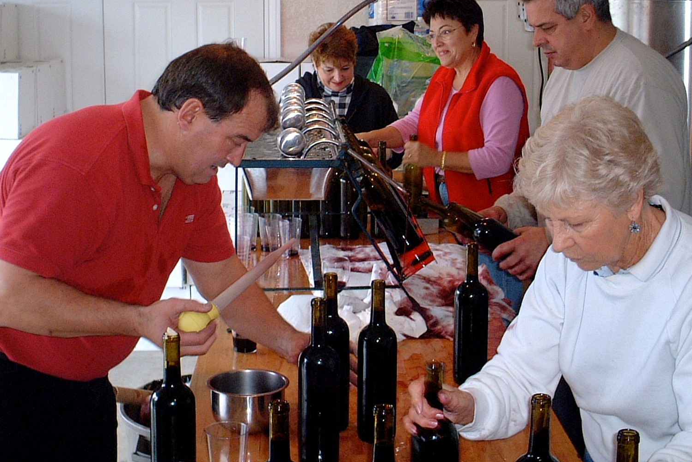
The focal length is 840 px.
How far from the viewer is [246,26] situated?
5588mm

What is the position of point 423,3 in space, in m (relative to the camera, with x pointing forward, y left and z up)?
(5.41, -0.50, 1.46)

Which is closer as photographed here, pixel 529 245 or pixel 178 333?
pixel 178 333

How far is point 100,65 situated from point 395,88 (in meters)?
2.05

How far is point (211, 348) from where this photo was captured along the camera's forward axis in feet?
6.85

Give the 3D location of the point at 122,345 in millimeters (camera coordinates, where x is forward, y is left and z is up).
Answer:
(1872, 499, -255)

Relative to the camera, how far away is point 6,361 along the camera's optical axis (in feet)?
5.68

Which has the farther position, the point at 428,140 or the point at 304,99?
the point at 428,140

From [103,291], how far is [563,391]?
1.36 m

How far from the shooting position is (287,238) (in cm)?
245

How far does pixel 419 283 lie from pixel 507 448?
0.81 metres

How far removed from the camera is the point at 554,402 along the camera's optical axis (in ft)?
7.98

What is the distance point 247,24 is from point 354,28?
2.69ft

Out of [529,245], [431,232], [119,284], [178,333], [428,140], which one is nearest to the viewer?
[178,333]

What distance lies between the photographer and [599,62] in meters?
2.67

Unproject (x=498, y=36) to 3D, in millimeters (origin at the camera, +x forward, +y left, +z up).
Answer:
(5634, -1014, 1297)

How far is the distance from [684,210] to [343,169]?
3.65 feet

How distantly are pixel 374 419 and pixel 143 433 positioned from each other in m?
1.02

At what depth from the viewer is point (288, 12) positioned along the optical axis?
220 inches

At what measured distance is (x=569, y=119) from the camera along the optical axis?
1477mm

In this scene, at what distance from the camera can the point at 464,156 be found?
328cm

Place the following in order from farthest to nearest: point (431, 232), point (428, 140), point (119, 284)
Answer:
point (428, 140), point (431, 232), point (119, 284)

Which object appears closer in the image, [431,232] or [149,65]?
[431,232]
